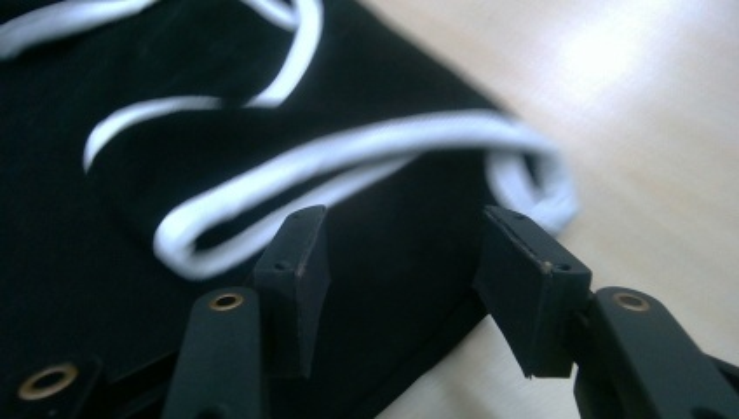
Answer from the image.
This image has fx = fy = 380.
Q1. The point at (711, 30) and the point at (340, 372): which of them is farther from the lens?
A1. The more distant is the point at (711, 30).

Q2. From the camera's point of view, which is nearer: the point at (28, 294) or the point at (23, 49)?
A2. The point at (28, 294) is closer to the camera.

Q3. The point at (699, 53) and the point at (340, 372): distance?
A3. About 22.7 centimeters.

